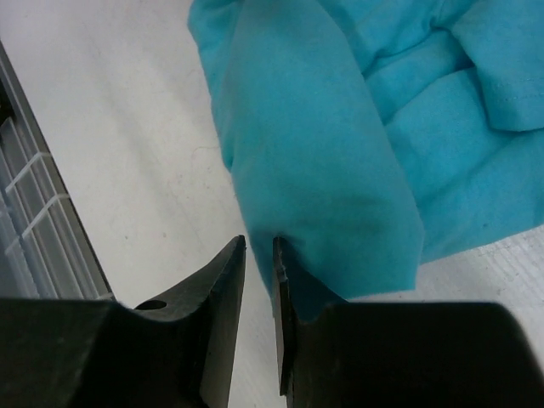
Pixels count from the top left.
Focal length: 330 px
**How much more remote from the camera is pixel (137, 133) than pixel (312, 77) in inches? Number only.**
4.7

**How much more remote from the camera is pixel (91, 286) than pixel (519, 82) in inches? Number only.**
5.5

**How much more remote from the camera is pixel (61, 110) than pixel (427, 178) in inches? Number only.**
5.2

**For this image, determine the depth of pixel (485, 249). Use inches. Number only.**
6.2

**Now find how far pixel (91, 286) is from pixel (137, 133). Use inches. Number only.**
5.2

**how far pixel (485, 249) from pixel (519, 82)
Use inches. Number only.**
2.9

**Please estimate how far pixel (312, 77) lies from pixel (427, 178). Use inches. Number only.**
2.9

